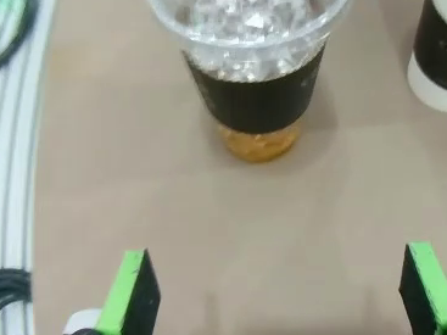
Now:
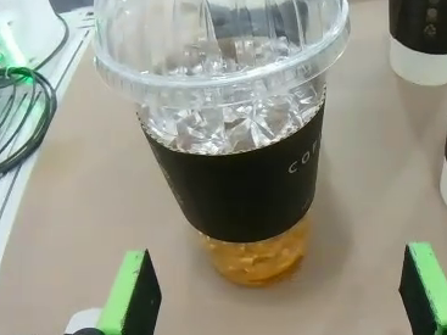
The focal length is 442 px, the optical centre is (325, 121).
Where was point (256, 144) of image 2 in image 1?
[282, 72]
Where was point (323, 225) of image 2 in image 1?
[312, 107]
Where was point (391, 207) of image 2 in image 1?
[367, 91]
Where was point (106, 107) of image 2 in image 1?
[104, 6]
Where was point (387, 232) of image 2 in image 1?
[364, 112]
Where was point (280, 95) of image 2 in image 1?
[304, 43]
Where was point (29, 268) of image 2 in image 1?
[62, 169]
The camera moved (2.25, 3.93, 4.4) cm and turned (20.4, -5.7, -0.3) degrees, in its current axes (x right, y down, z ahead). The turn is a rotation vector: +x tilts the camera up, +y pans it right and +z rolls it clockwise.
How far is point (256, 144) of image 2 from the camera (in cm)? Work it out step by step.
Same point in image 1: (282, 72)
Lens distortion: small
Corrected for the turn = (282, 72) rotated by (-20.4, 5.7, 0.3) degrees = (326, 232)
Shift in y = 232 - 144 = 88 px
Pixels from centre = 232 - 121 = 111 px
Depth = (focal length * move down - pixels from centre * move ahead) / shift = (442 * 3.93 - 111 * 4.4) / 88 = (1737.06 - 488.4) / 88 = 1248.66 / 88 = 14.2 cm
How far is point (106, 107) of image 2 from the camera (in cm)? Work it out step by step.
Same point in image 1: (104, 6)
Lens distortion: too large to triangulate
Depth: about 33.4 cm
